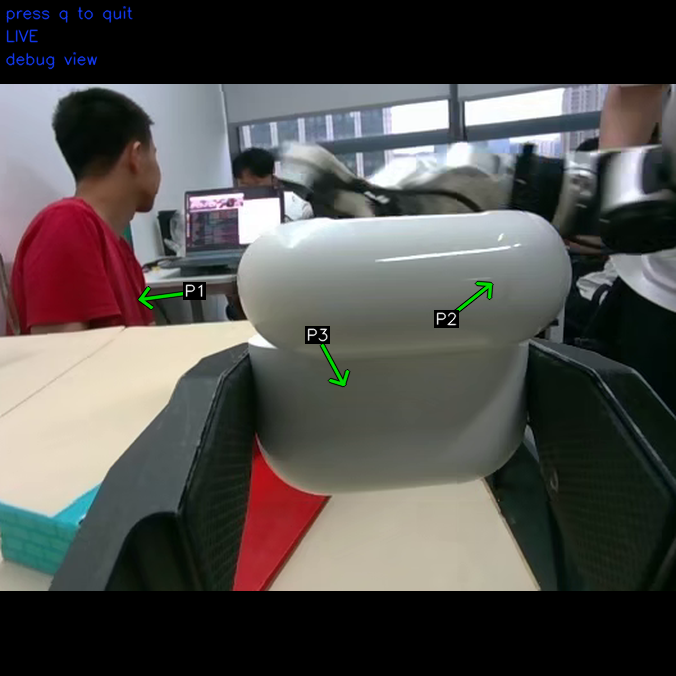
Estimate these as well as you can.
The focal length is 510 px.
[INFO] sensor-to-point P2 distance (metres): 0.08
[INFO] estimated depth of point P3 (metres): 0.09
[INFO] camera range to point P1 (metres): 1.13
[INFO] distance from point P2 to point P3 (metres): 0.03
